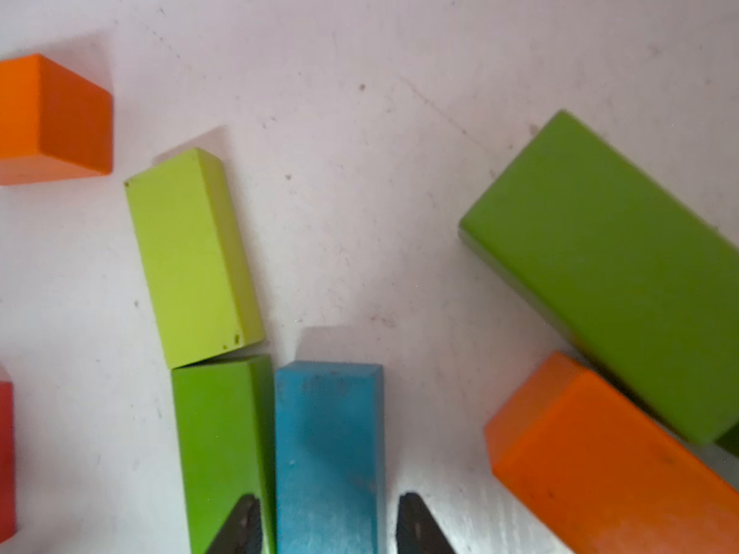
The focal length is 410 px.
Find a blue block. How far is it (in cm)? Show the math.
Location: (330, 397)
Opposite edges: (276, 485), (384, 483)
Apparent size = sqrt((384 - 276)**2 + (485 - 483)**2) = 108 px
True size ~ 3.2 cm
Depth = focal length * true size / apparent size = 410 * 3.2 / 108 = 12.1 cm
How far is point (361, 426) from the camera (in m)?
0.113
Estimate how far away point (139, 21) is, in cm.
14.8
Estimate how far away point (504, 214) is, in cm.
8.6
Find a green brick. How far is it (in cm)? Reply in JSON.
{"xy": [658, 298], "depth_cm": 7.8}
